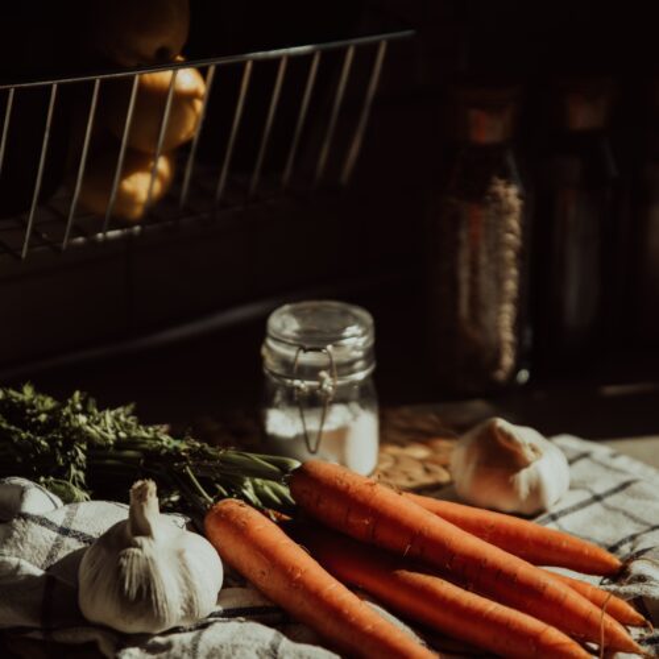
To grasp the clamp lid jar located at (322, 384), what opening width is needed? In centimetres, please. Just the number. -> 6.1
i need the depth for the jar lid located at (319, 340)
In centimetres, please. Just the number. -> 104.3
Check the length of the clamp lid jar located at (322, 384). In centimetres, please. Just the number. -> 9.3
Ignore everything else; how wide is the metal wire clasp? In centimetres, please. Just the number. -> 2.3
